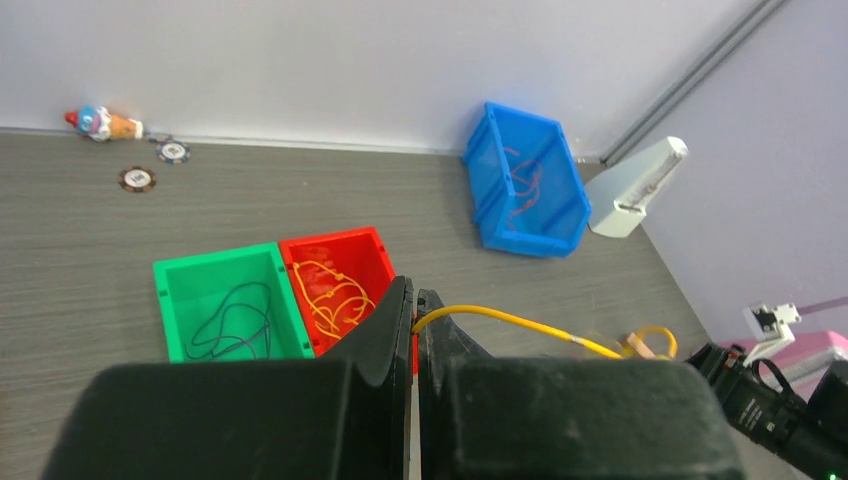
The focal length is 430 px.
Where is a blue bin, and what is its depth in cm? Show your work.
Position in the image: (531, 200)
Edges: (469, 171), (585, 193)
Size in pixels = √((585 - 469)² + (193 - 171)²) = 118 px
Physical size ≈ 19.3 cm
Distance from the camera = focal length · physical size / size in pixels = 430 · 19.3 / 118 = 70.3 cm
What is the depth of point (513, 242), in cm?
66.0
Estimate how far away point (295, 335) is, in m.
0.433
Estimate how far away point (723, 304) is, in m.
0.806
